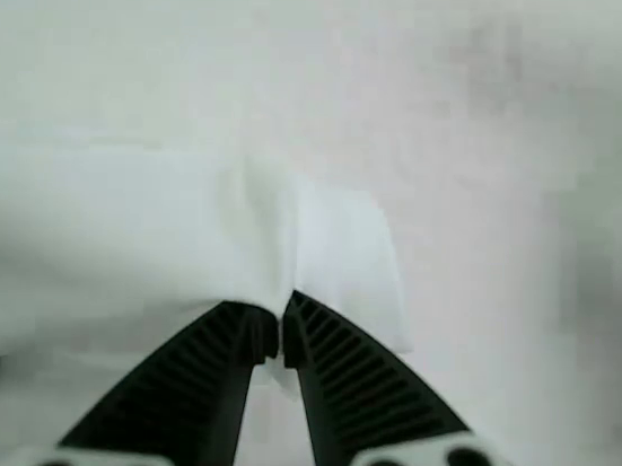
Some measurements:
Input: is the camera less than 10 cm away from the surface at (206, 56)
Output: nope
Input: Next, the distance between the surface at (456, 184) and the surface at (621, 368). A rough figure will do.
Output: Roughly 0.12 m in a straight line.
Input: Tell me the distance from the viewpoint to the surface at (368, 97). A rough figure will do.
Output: I'd say 0.24 m.
